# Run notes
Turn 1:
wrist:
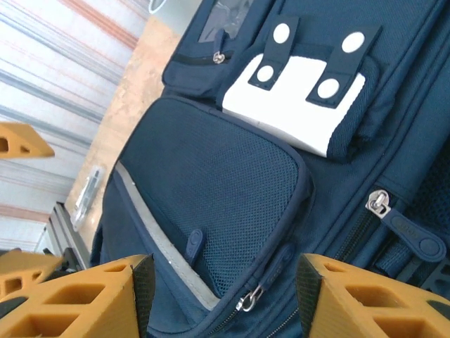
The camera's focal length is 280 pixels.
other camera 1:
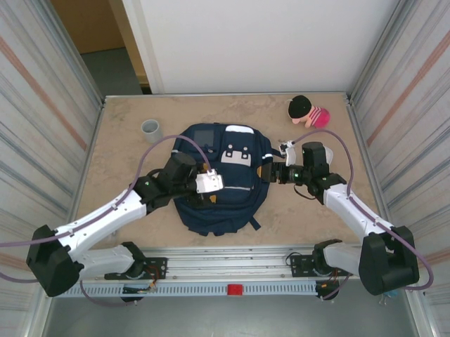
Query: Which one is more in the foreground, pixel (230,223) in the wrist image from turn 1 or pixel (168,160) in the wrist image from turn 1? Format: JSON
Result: {"result": "pixel (230,223) in the wrist image from turn 1"}
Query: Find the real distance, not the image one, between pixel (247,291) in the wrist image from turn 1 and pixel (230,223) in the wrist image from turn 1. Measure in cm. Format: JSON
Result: {"result_cm": 4.3}
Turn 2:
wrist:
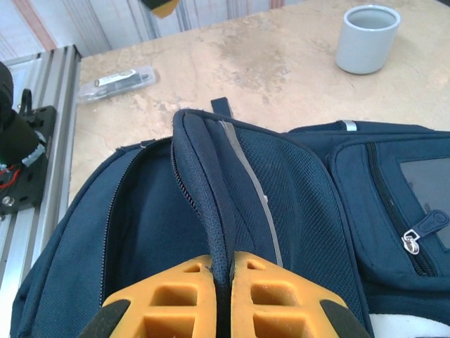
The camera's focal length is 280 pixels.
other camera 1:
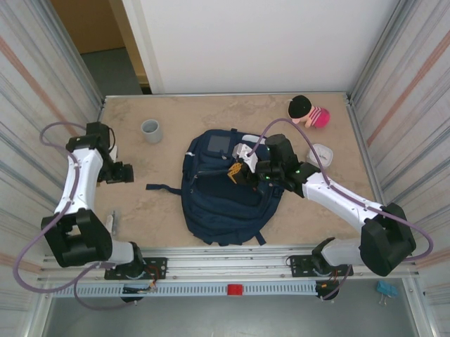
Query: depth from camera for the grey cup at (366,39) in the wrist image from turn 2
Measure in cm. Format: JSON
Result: {"result_cm": 37.1}
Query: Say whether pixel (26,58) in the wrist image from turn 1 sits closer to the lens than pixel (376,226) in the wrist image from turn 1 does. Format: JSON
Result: {"result": false}
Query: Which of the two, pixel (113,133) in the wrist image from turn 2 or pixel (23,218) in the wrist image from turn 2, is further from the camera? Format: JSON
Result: {"result": "pixel (113,133) in the wrist image from turn 2"}
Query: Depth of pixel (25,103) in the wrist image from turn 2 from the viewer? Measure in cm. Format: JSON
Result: {"result_cm": 45.1}
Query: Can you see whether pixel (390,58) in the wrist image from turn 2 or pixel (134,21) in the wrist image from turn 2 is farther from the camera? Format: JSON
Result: {"result": "pixel (134,21) in the wrist image from turn 2"}
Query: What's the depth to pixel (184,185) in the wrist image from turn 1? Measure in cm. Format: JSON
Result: {"result_cm": 22.5}
